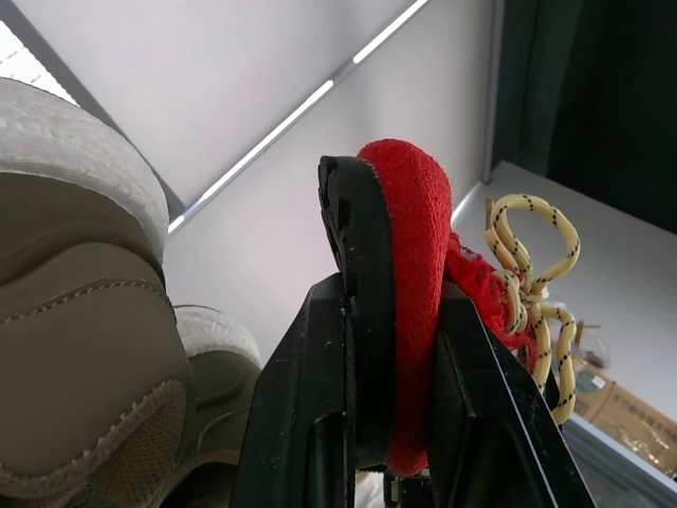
* **depth of point (x=329, y=162):** 9.7 centimeters
* **depth of point (x=358, y=261):** 7.4 centimeters
* **depth of point (x=439, y=490):** 6.9 centimeters
* **depth of point (x=435, y=320):** 7.3 centimeters
* **depth of point (x=367, y=210):** 7.8 centimeters
* **depth of point (x=438, y=435):** 7.0 centimeters
* **Distance (point (x=438, y=435), point (x=367, y=210)):** 4.1 centimeters
